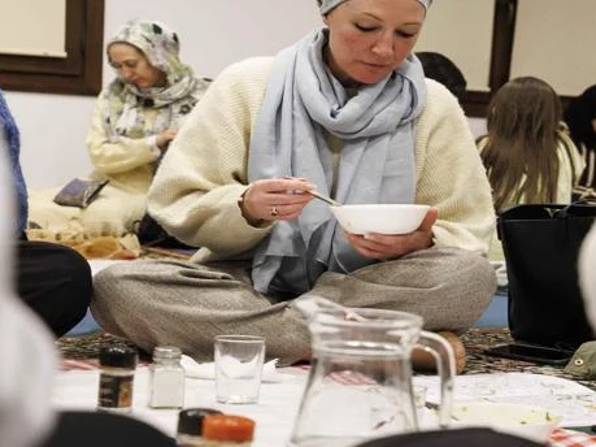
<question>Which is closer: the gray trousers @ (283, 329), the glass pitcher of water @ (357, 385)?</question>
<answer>the glass pitcher of water</answer>
